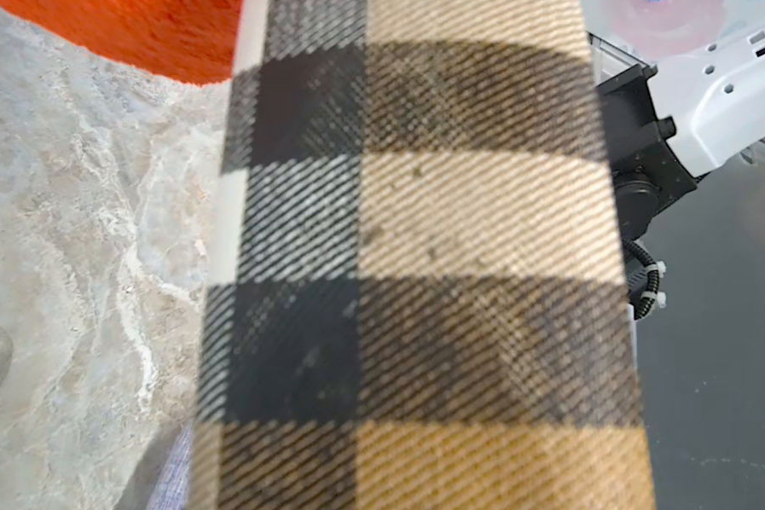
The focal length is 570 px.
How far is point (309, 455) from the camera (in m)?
0.06
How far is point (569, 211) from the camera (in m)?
0.08
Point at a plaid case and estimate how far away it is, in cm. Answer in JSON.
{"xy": [431, 440], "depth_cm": 6.3}
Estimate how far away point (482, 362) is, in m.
0.07
